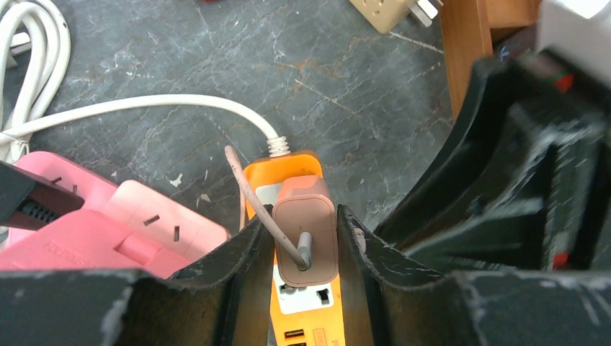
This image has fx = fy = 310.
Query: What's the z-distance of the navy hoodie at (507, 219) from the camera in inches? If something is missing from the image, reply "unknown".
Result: unknown
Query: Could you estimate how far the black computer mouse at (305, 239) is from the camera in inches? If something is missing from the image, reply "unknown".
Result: unknown
Query: Judging by depth only, is the orange socket at (306, 295) nearer to the viewer than the spot at (302, 277)? True or false? If something is missing from the image, reply "unknown".
Result: False.
Query: Distance of the brown plug at (304, 227) from the lens in inches? If something is missing from the image, reply "unknown".
Result: The depth is 5.2 inches.
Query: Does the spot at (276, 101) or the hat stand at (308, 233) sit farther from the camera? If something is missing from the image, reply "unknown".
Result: unknown
